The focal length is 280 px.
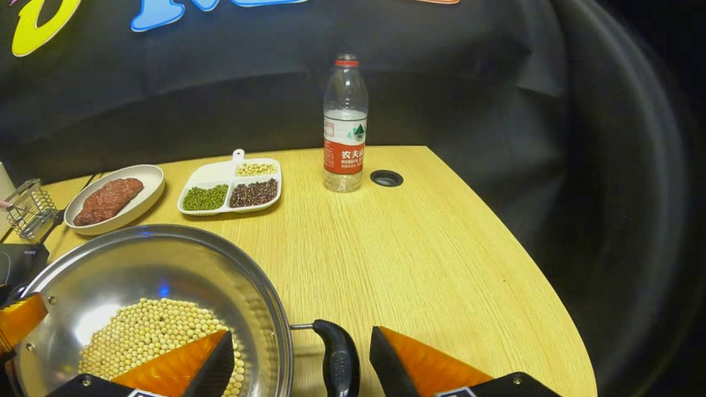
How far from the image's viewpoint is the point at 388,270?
287mm

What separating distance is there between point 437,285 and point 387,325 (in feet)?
0.256

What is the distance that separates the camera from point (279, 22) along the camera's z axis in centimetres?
39.4

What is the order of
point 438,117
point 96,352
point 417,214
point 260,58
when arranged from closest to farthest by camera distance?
point 96,352, point 417,214, point 260,58, point 438,117

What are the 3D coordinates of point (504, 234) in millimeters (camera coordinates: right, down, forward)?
(220, 52, 351)

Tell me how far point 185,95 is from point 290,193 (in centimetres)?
31.4

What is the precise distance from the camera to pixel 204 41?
37.8 cm

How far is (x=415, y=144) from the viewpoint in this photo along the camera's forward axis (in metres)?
0.599

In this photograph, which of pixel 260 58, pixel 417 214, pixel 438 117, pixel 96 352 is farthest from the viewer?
pixel 438 117

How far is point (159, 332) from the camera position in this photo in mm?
174

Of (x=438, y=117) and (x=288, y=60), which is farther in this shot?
(x=438, y=117)

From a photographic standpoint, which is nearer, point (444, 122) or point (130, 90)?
point (130, 90)

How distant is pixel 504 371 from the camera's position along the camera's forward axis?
176 mm

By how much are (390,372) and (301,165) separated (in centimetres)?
44.3

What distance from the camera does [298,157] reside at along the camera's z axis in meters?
0.534

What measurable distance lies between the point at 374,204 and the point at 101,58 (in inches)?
24.91

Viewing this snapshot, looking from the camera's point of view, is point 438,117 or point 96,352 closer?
point 96,352

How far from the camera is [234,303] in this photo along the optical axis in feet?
0.637

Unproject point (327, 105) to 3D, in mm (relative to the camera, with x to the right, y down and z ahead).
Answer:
(-30, -147, 362)

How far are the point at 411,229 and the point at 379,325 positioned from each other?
0.524ft

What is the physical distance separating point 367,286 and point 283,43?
0.470 metres

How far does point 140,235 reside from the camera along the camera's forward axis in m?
0.204

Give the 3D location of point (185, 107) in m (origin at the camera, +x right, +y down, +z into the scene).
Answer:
(-0.316, -0.214, 0.444)
